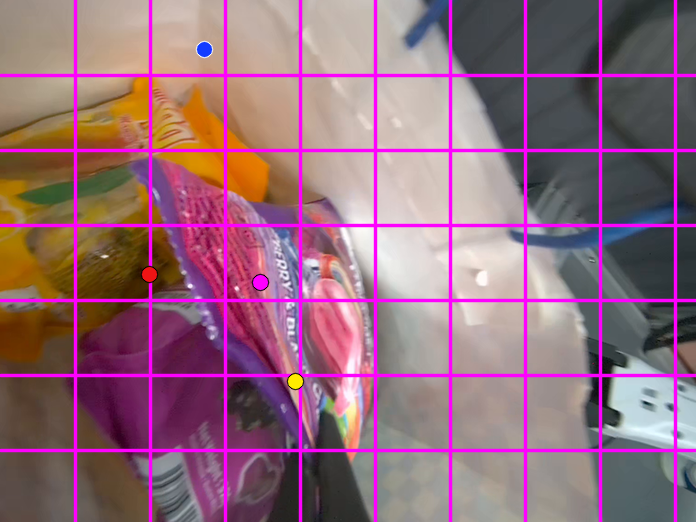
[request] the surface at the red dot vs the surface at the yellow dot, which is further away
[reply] the surface at the red dot
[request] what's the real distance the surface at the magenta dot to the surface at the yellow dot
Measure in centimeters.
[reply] 2.7 cm
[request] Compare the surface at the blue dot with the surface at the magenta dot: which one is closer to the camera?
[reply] the surface at the magenta dot
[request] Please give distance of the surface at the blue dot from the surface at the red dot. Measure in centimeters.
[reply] 13.1 cm
